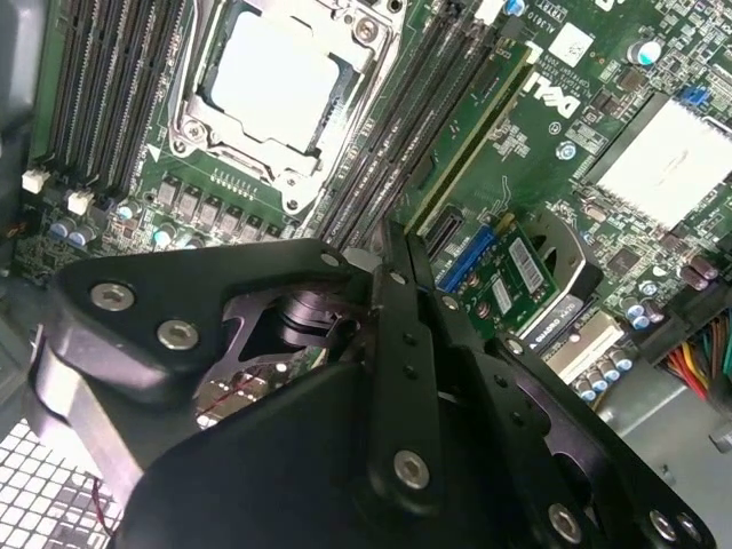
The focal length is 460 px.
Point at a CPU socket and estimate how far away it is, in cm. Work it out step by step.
Position in the image: (286, 74)
Opposite edges: (204, 33), (364, 117)
Span in pixels = √((364 - 204)² + (117 - 33)²) = 181 px
Actual span ≈ 7.0 cm
Depth = focal length × actual span / span in pixels = 460 × 7.0 / 181 = 17.8 cm
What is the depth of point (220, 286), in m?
0.088
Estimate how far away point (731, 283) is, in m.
0.206
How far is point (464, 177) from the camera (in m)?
0.204
